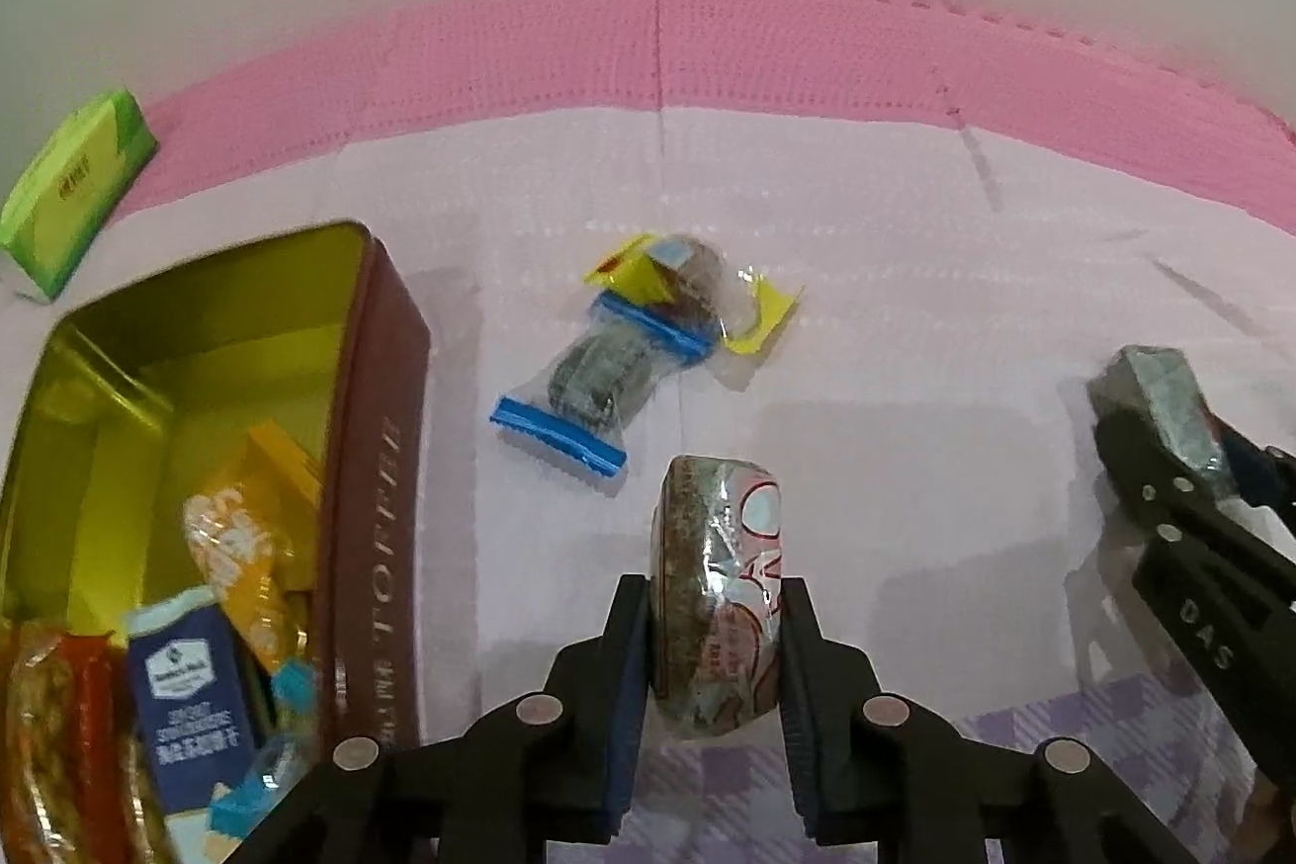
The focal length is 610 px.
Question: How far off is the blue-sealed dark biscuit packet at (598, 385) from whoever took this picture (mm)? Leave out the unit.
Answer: 161

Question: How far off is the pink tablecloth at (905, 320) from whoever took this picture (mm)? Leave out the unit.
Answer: 198

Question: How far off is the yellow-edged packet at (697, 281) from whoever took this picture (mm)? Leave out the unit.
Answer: 173

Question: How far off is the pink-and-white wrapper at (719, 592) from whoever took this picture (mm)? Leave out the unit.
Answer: 104

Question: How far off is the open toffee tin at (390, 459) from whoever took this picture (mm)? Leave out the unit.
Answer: 149

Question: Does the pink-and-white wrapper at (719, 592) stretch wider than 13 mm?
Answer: Yes.

